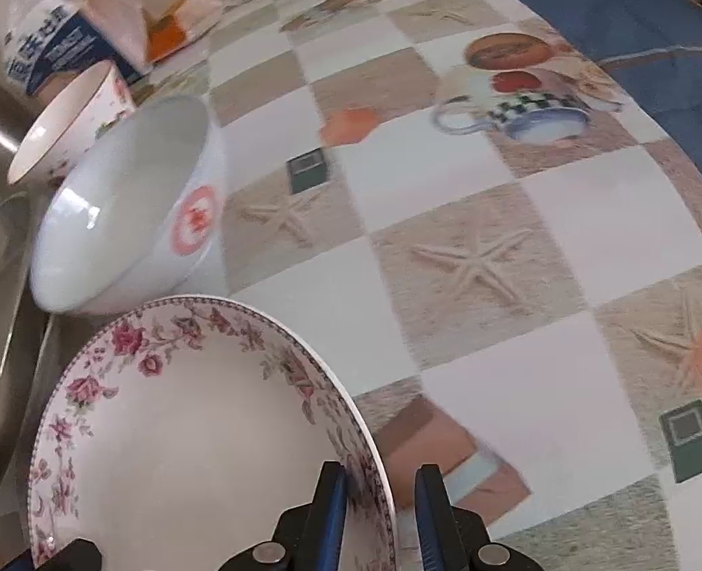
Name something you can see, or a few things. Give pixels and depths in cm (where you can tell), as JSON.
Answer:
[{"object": "bread bag", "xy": [59, 40]}, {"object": "small floral cup", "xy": [73, 121]}, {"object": "red emblem", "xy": [195, 220], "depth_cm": 14.7}]

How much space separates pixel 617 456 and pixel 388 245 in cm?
11.4

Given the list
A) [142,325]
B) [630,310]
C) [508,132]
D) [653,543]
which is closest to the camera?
[653,543]

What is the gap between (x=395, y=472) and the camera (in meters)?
0.12

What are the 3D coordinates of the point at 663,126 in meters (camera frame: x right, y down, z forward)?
(0.148, -0.088, 0.150)

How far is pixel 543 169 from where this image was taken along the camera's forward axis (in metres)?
0.16

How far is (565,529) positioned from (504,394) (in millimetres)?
50

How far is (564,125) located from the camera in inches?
6.48

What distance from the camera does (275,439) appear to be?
0.426ft

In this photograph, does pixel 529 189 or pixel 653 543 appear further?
pixel 529 189

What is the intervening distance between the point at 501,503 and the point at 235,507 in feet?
0.30

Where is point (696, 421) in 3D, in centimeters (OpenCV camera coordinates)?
(11.8, 4.0, 9.9)

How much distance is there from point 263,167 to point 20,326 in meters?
0.14

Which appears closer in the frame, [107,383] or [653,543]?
[653,543]

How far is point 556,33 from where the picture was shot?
19.8 centimetres

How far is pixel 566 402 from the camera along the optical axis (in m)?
0.12

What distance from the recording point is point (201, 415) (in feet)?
0.47

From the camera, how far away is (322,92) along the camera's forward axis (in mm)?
221
